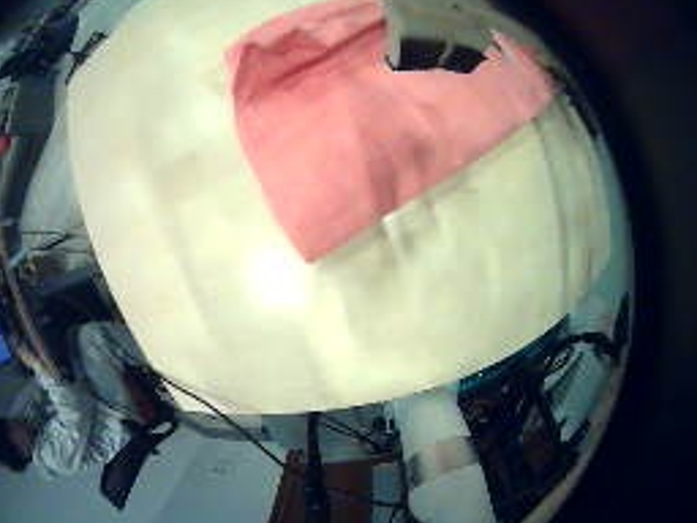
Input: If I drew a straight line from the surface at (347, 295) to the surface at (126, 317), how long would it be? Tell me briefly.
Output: ~34.3cm
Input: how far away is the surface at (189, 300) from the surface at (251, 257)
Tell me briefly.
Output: roughly 10.7cm
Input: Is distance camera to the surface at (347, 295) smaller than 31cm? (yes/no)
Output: yes
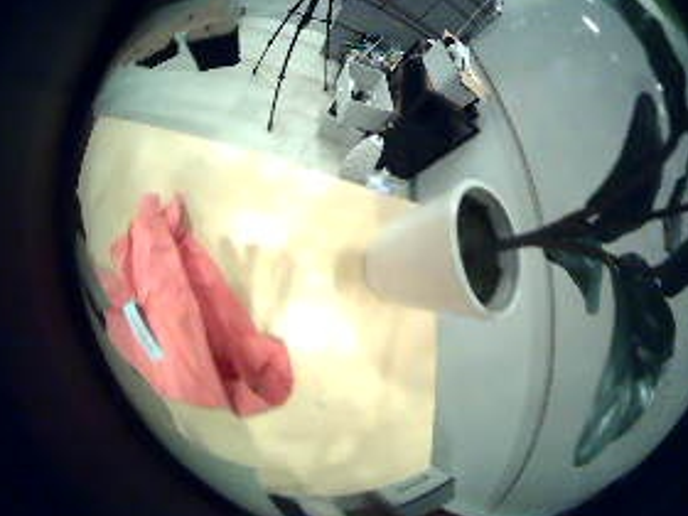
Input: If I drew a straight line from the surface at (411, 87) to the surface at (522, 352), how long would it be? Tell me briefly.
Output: ~169.2cm
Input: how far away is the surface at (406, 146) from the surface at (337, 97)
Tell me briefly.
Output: roughly 56.9cm
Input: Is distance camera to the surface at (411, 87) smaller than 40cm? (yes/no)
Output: no
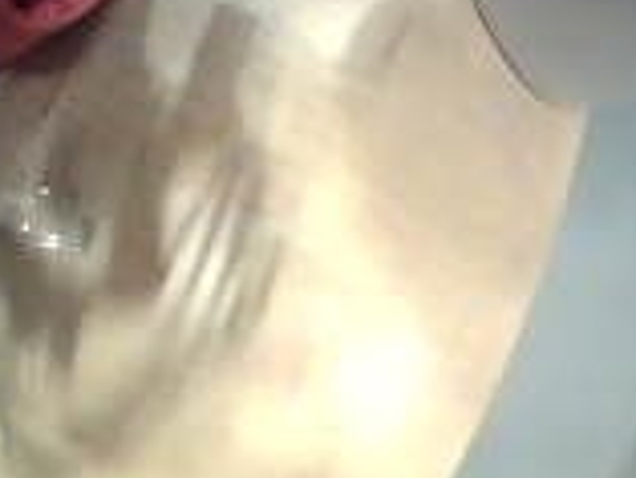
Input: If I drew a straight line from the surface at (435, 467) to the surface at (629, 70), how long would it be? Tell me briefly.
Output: ~29.0cm
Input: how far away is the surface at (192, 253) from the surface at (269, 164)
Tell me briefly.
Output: roughly 4.6cm
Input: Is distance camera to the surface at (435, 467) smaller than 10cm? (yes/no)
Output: no
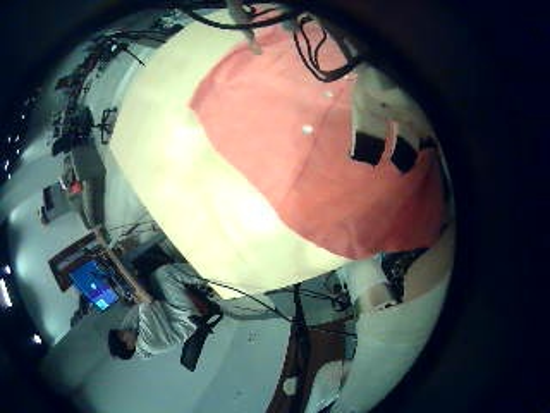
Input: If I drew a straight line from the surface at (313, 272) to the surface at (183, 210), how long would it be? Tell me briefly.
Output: ~35.8cm
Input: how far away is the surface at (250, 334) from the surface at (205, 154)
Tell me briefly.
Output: roughly 194.8cm
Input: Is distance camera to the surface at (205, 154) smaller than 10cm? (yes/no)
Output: no
